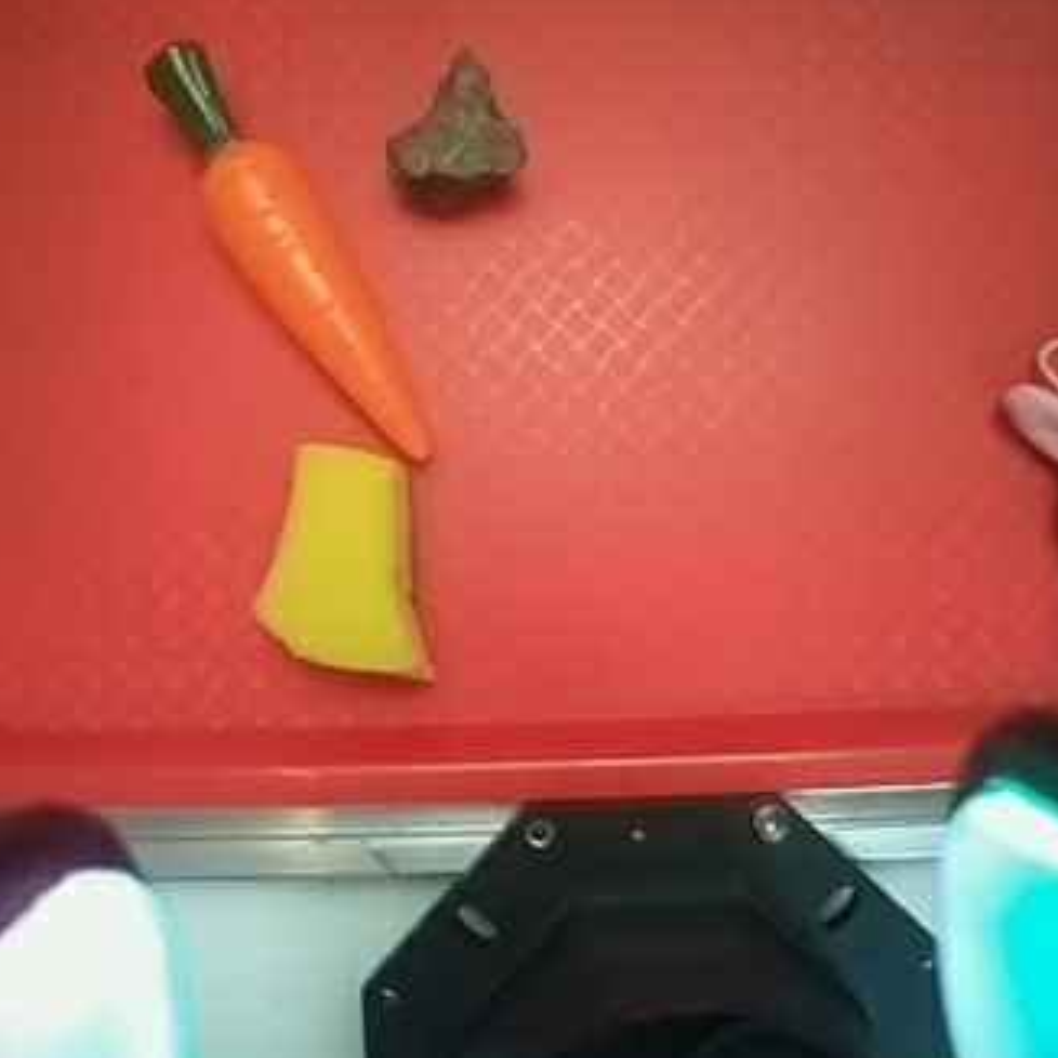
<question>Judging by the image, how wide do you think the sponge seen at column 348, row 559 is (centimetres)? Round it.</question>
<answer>3</answer>
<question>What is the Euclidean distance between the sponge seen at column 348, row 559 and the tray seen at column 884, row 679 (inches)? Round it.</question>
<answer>6</answer>
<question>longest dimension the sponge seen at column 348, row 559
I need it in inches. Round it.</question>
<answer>2</answer>
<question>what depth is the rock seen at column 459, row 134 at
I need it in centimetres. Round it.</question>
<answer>27</answer>
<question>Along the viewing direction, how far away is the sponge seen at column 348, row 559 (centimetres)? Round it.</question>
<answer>26</answer>
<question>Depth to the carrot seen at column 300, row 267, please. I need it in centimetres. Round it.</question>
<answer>28</answer>
